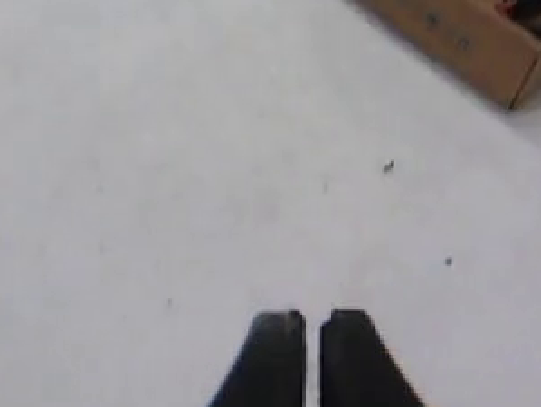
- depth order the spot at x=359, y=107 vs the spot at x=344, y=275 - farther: The spot at x=359, y=107.
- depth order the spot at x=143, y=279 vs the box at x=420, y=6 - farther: The box at x=420, y=6.
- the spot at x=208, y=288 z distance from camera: 38 centimetres.
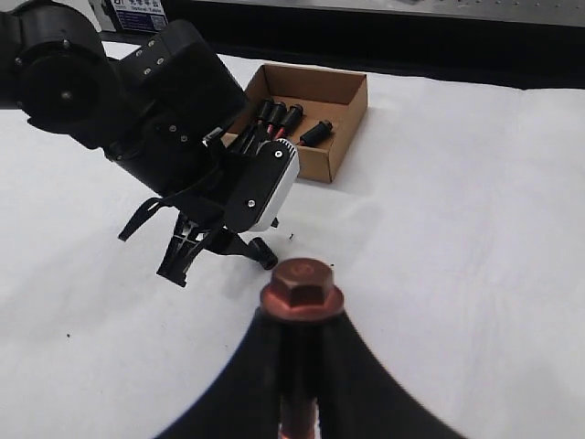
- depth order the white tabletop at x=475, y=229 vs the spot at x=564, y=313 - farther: The white tabletop at x=475, y=229.
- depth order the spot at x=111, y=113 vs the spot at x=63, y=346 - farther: The spot at x=63, y=346.
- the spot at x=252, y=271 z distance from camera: 46 centimetres.
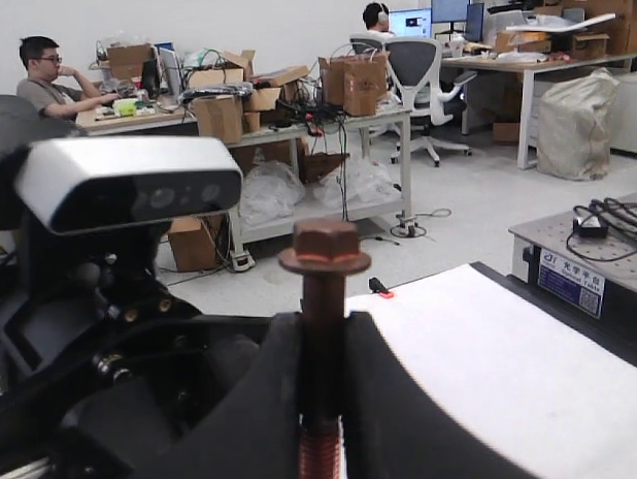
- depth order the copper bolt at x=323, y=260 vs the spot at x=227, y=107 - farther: The spot at x=227, y=107.
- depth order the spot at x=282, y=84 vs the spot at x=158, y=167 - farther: The spot at x=282, y=84.
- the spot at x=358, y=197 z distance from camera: 276 centimetres.
